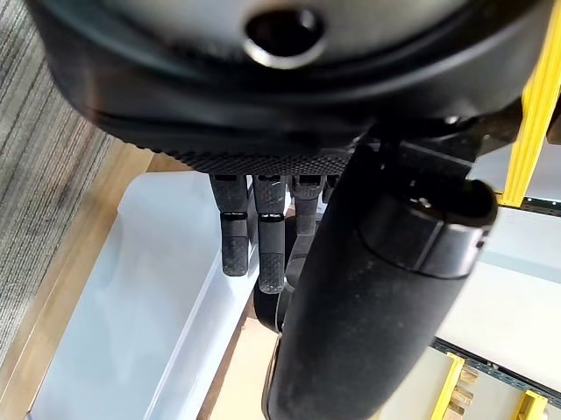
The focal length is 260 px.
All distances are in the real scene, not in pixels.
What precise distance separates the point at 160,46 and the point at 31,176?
1.770ft

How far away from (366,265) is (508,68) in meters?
0.04

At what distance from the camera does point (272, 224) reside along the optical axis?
146 millimetres

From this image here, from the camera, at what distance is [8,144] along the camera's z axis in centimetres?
38.1

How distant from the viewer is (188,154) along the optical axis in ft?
0.24

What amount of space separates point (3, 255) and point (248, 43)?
0.60m

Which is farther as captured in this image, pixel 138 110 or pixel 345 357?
pixel 345 357

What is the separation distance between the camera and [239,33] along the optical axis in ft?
0.13

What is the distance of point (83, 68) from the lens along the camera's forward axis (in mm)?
46

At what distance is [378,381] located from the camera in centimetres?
7.6

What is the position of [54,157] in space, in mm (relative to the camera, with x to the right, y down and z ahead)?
(-386, -104, 427)

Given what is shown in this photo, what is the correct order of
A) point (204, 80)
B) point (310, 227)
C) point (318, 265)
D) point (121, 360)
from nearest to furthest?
point (204, 80) < point (318, 265) < point (310, 227) < point (121, 360)

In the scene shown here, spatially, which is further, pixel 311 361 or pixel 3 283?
pixel 3 283

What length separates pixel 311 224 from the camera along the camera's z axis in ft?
0.51

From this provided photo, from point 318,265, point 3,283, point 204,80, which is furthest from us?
point 3,283

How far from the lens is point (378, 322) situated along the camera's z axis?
6.7cm

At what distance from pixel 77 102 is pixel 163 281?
202mm

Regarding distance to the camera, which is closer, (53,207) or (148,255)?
(148,255)

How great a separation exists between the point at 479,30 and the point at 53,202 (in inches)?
23.31

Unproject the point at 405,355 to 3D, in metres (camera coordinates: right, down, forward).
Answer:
(0.030, 0.036, 0.071)

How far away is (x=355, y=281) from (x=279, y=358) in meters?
0.05

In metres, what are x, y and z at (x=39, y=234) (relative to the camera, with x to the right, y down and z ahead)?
(-0.429, 0.022, 0.444)

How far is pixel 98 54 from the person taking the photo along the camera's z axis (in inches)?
1.69
